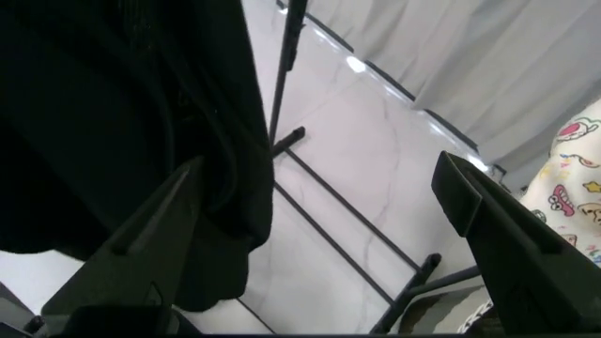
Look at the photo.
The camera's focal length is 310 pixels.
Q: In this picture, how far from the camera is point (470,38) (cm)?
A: 124.0 cm
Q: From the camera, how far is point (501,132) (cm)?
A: 137.0 cm
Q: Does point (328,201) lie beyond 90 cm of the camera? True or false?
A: true
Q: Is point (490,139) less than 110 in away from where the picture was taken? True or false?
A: true
